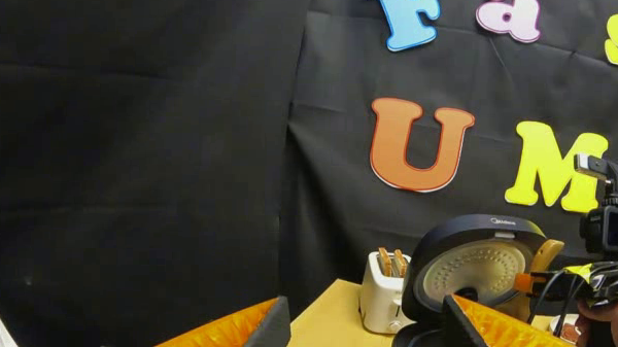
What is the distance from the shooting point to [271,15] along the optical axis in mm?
855

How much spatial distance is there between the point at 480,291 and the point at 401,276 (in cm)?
24.9

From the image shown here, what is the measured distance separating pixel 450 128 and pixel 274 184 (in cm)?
57.4

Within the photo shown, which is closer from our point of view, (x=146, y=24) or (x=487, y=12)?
(x=146, y=24)

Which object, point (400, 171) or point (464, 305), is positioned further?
point (400, 171)

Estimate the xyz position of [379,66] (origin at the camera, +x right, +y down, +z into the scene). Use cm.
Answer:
(21.2, -38.4, 96.9)

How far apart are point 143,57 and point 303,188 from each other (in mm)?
647

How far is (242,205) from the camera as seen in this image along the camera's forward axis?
93.3 centimetres

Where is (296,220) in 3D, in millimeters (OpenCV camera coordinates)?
(-45, 173, 1057)

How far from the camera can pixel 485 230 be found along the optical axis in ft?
1.206

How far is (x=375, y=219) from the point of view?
3.200 feet

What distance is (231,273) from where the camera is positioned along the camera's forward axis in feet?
3.060

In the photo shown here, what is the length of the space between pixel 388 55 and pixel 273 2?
16.10 inches

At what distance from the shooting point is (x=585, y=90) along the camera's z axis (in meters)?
0.734

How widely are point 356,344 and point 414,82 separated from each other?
2.742 feet

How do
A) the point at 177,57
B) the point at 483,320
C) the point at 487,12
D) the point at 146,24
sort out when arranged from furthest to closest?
the point at 487,12 → the point at 177,57 → the point at 146,24 → the point at 483,320

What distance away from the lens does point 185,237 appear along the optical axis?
2.612ft

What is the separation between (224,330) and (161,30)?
2.374 feet

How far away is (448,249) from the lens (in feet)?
1.297

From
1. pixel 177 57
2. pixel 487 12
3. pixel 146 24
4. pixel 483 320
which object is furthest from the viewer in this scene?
pixel 487 12

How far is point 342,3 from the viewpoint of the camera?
982 mm

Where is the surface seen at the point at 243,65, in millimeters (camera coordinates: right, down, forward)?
(-187, -324, 834)
